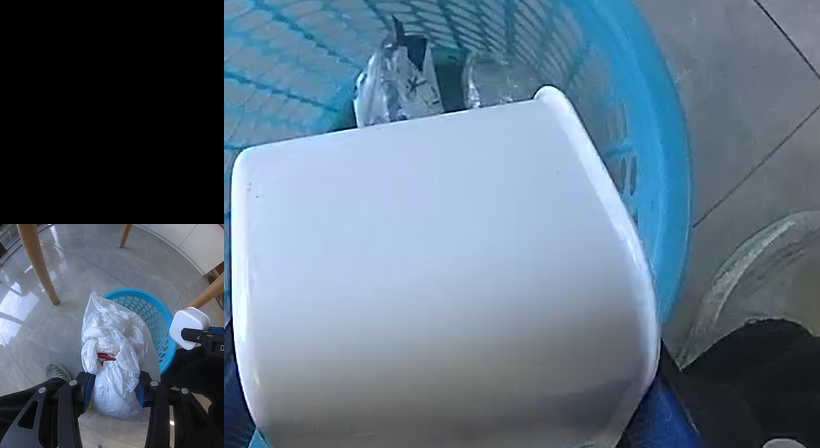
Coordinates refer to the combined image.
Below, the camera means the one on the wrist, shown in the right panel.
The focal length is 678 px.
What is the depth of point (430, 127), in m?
0.11
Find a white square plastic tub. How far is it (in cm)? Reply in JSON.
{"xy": [433, 287], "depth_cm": 9.0}
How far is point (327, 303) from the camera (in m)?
0.09
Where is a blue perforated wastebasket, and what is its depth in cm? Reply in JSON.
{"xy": [619, 76], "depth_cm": 24.3}
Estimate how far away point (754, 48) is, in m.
0.45
